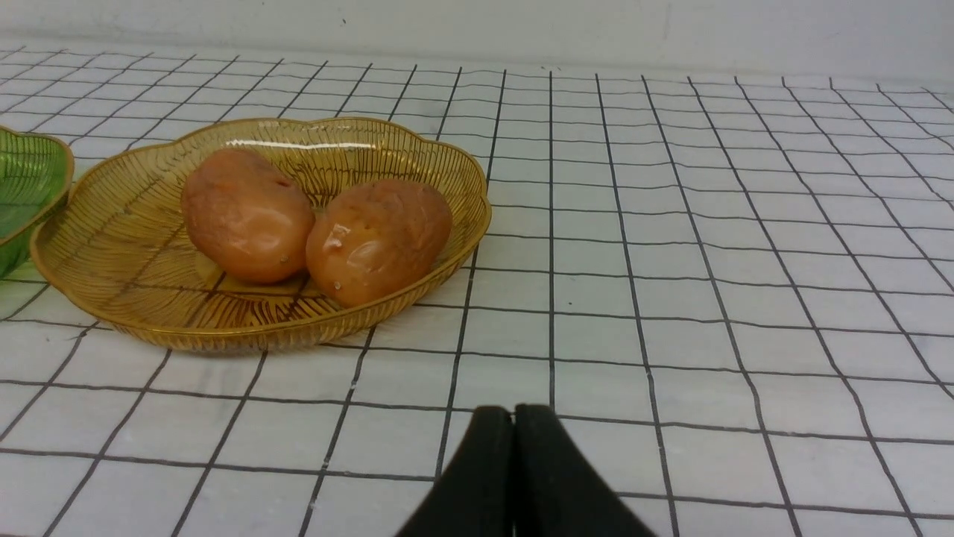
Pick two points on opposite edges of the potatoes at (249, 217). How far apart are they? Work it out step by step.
True size ≈ 6.2 cm
Edges: (214, 261), (285, 174)
Size in the image = √((285 - 214)² + (261 - 174)²) = 112 px
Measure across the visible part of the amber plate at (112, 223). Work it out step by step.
True size ≈ 24.0 cm
Edges: (32, 257), (492, 212)
Size in the image = √((492 - 32)² + (257 - 212)²) = 462 px
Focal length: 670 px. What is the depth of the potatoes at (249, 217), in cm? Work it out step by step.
Distance = focal length × true size / size in the image = 670 × 6.2 / 112 = 37.1 cm
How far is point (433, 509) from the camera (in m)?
0.08
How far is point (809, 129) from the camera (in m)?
0.61
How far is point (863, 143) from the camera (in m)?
0.58
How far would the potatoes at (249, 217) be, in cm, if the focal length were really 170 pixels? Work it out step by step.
Distance = focal length × true size / size in the image = 170 × 6.2 / 112 = 9.4 cm
